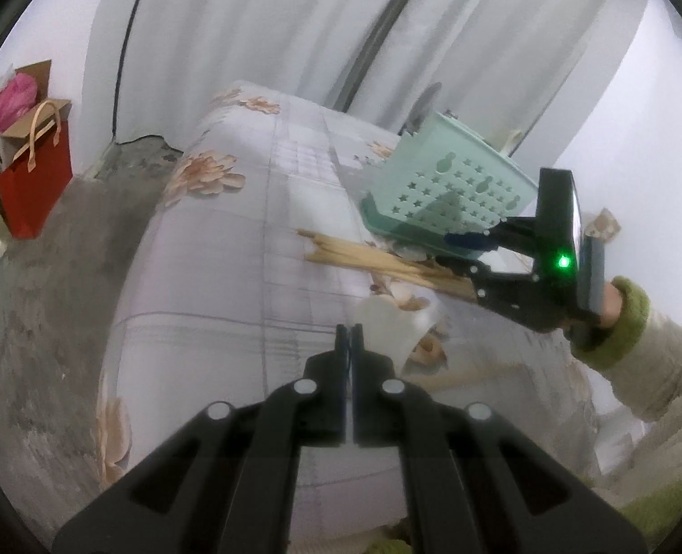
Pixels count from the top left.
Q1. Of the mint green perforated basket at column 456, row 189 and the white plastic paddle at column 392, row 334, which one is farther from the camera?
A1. mint green perforated basket

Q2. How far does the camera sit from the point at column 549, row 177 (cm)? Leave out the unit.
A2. 16.3

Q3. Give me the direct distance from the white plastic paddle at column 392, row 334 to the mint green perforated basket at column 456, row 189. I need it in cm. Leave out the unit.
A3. 17.6

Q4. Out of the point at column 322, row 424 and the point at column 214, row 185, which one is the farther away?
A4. point at column 214, row 185

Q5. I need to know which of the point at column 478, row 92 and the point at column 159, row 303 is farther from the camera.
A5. point at column 478, row 92

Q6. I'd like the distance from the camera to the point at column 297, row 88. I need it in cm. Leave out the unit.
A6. 91.2

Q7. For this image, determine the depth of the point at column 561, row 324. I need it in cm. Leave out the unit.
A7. 18.7

